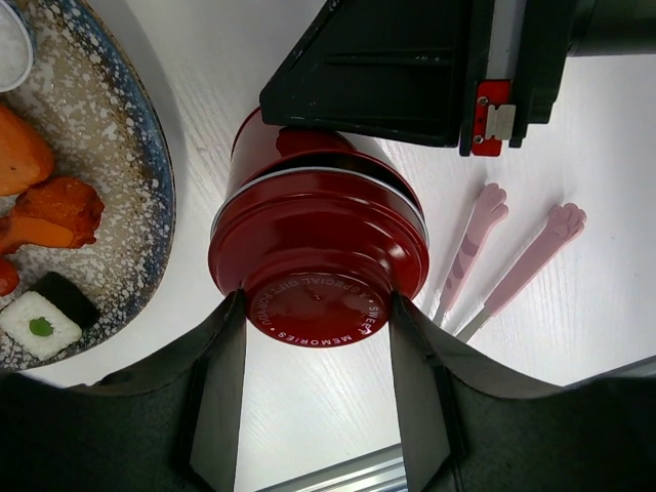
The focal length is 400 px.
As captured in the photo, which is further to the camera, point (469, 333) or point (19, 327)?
point (469, 333)

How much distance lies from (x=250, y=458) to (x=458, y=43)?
410mm

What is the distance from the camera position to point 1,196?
203 millimetres

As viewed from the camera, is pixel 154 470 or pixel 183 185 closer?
pixel 154 470

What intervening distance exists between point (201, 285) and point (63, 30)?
161 mm

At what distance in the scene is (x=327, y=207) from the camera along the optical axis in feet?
0.412

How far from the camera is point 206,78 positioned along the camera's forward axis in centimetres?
20.7

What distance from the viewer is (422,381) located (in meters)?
0.098

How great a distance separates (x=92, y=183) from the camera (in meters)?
0.221

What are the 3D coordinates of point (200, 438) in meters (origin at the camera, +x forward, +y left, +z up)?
(0.082, 0.027, -0.039)

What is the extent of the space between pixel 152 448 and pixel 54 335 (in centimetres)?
23.0

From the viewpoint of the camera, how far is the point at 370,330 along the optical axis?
15.2cm

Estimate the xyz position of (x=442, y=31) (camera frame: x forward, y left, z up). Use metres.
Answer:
(0.114, -0.032, 0.063)

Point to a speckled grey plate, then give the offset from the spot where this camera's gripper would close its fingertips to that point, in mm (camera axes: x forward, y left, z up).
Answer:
(114,123), offset (54, 109, 84)

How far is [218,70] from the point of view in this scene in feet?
0.675

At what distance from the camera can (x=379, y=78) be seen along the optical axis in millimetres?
129

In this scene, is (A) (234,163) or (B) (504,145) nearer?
(A) (234,163)

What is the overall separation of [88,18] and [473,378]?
0.203 m
